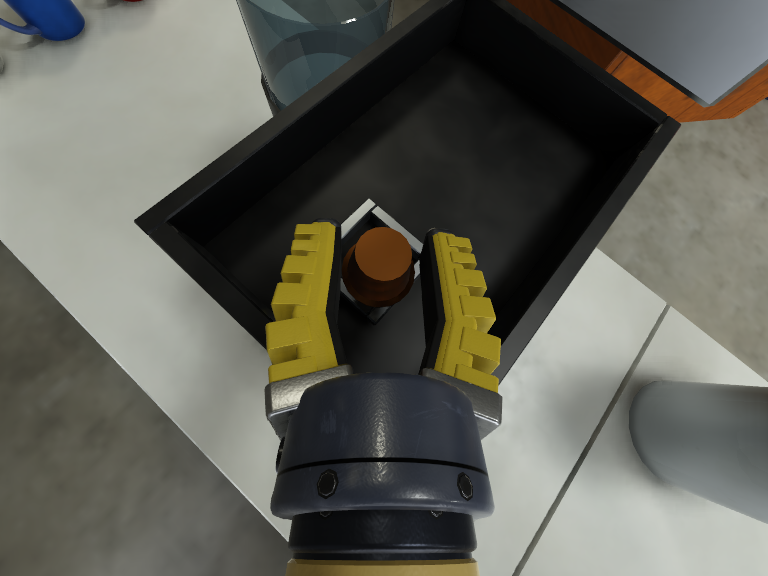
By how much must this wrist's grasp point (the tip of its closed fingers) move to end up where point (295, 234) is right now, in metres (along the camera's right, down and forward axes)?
(-0.035, -0.011, -0.009)

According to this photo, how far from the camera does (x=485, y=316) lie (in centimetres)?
9.3

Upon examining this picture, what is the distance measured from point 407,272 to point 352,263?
2.6 centimetres

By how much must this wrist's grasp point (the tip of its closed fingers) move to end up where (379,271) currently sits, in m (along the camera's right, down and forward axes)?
(-0.002, 0.003, 0.002)

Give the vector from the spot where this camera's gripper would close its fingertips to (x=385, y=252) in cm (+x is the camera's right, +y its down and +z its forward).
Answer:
(0.1, -0.6, 0.4)

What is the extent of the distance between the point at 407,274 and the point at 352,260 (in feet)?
0.09

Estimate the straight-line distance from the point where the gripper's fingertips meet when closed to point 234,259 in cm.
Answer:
11.7

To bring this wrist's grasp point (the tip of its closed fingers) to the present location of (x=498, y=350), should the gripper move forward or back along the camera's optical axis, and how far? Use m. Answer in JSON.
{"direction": "back", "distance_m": 0.038}

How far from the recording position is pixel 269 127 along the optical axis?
16.8cm

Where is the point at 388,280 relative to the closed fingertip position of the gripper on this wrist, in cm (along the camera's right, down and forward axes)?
(0.2, 0.7, 0.1)

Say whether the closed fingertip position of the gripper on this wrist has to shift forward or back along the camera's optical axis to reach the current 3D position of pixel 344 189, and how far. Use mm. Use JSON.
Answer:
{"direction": "forward", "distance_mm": 83}

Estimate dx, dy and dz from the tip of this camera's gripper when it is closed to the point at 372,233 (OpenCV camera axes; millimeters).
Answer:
(-5, -15, 6)

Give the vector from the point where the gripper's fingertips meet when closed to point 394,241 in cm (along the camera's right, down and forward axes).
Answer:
(0.5, -1.1, 0.6)

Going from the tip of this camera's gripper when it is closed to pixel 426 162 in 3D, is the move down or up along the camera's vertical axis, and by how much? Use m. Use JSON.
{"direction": "up", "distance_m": 0.087}

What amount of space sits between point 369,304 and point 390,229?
4.1 centimetres

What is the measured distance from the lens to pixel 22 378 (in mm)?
1131

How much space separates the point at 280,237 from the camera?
0.627 ft

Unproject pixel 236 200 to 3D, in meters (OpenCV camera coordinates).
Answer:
(-0.094, -0.056, 0.178)

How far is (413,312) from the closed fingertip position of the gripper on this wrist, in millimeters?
73

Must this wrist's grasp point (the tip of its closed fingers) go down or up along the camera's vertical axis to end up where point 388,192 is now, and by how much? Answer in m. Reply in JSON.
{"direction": "up", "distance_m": 0.061}
